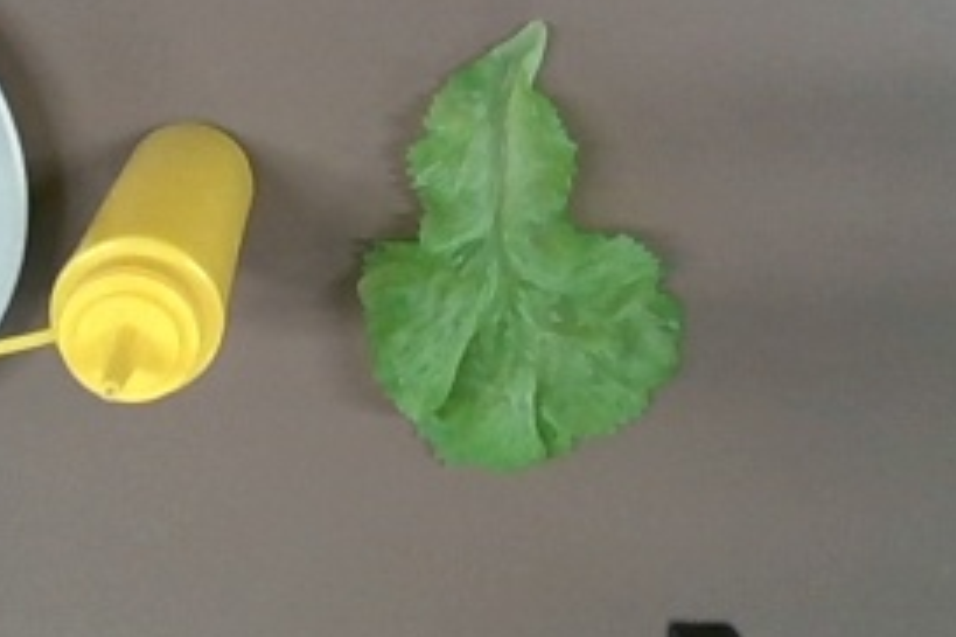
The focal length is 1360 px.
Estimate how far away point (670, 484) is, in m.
0.540
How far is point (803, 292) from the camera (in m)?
0.519
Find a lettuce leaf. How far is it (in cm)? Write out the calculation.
Pixel: (523, 278)
Endpoints: (421, 121), (578, 441)
Span in pixels = √((578 - 421)² + (441 - 121)²) = 356 px
Real span ≈ 14.0 cm
Distance from the camera = focal length · real span / span in pixels = 1360 · 14.0 / 356 = 53.5 cm
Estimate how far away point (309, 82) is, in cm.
49.7
